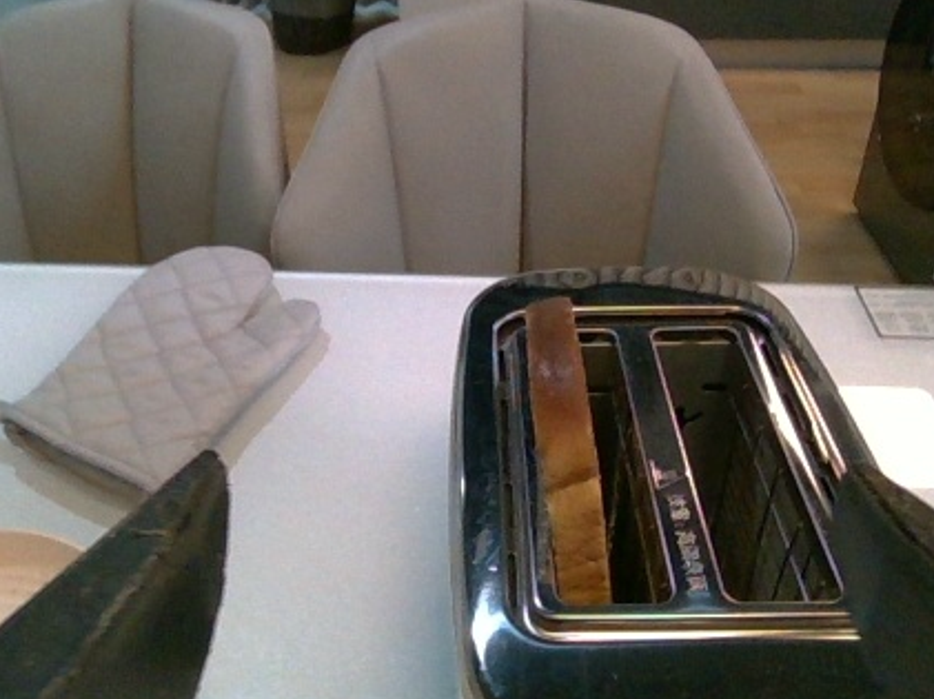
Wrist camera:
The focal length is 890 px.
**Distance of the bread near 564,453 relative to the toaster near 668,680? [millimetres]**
81 millimetres.

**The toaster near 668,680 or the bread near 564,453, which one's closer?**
The toaster.

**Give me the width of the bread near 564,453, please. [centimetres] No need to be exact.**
2 centimetres.

